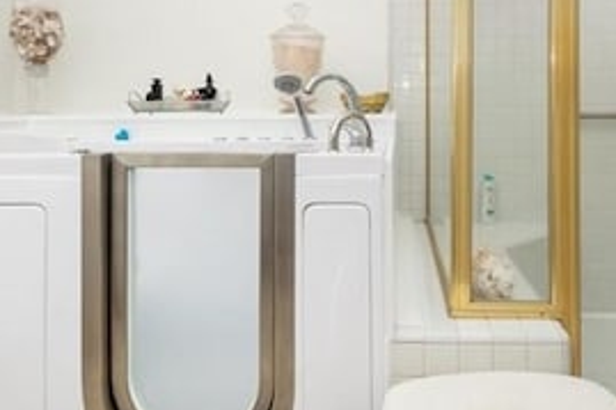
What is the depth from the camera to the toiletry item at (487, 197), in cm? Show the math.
Opposite edges: (488, 173), (488, 221)
Physical size across the line of sight ≈ 12.4 cm
Size in pixels = 221 − 173 = 48 px
Focal length ≈ 660 px
Depth = focal length × physical size ÷ size in pixels = 660 × 12.4 ÷ 48 = 170.5 cm
